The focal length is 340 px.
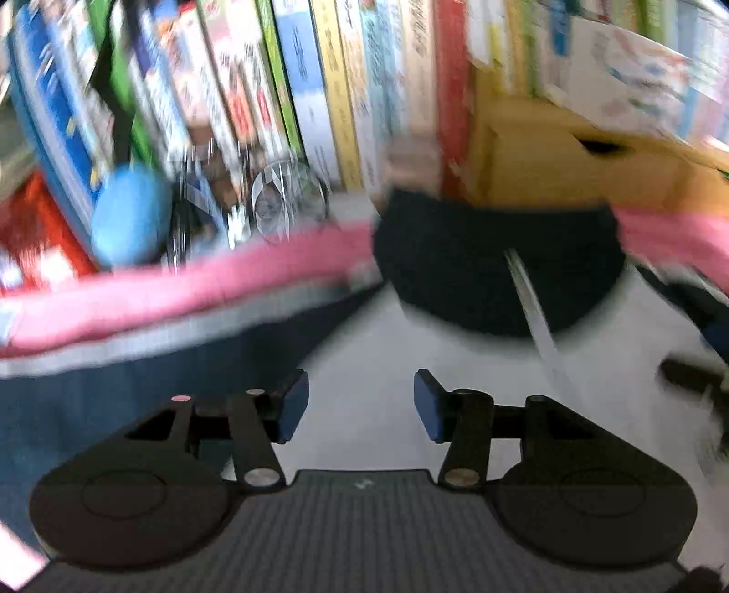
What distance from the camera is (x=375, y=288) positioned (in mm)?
202

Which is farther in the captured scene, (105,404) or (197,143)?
(197,143)

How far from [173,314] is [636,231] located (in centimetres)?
38.3

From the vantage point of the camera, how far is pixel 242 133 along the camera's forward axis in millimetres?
248

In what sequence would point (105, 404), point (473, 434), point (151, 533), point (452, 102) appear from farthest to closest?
point (452, 102), point (105, 404), point (473, 434), point (151, 533)

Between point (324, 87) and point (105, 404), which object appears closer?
point (105, 404)

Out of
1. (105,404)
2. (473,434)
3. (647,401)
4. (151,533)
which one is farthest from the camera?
(105,404)

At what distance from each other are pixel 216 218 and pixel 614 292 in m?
0.314

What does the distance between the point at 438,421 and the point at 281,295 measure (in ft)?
0.453

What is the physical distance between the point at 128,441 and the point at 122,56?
27.3cm

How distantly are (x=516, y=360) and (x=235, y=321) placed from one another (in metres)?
0.164

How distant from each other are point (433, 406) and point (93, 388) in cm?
22.9

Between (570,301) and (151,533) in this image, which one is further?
(570,301)

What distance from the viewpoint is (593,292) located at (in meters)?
0.181

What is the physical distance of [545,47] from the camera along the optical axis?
8.42 inches

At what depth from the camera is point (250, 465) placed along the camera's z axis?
0.064 metres

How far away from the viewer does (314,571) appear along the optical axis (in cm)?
3.7

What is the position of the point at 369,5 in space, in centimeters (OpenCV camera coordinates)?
(0.4, -21.5, 18.2)

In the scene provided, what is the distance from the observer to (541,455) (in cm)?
6.1

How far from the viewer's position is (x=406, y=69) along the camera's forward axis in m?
0.218

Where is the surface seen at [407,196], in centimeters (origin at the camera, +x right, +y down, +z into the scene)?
(2.7, -6.5, 21.1)

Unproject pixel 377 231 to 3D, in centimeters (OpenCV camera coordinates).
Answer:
(0.8, -4.2, 21.1)

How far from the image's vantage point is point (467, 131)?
0.236 m
